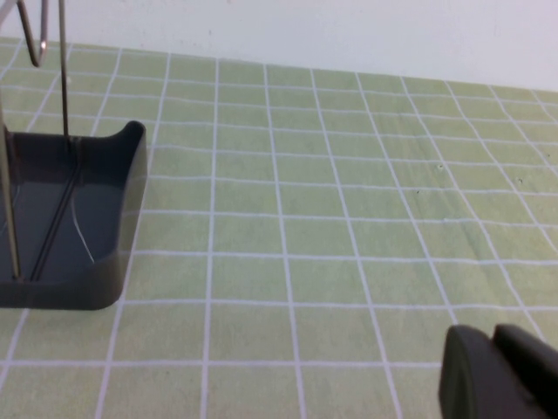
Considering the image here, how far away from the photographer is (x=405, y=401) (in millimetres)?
319

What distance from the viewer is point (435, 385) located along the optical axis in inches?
13.12

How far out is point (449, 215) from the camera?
1.494 ft

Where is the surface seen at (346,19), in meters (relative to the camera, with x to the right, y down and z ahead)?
(0.078, -0.227, 0.601)

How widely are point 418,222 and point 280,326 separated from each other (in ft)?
0.55

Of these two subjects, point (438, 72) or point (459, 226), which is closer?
point (459, 226)

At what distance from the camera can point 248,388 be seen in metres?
0.30

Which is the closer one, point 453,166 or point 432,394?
point 432,394

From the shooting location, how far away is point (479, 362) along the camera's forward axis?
0.315 feet

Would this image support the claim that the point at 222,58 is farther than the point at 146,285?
Yes

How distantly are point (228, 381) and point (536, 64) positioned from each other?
57.5 cm

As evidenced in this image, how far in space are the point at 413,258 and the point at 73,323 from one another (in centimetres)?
24.5

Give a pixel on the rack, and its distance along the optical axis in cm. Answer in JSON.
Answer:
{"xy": [105, 263], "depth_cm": 32.7}

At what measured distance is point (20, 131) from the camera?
46.8 centimetres

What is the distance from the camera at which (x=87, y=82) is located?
21.09 inches

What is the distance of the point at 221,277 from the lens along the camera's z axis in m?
0.36

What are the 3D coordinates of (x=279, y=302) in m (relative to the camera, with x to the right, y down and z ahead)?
(0.001, 0.054, 0.352)

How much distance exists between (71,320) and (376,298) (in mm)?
198
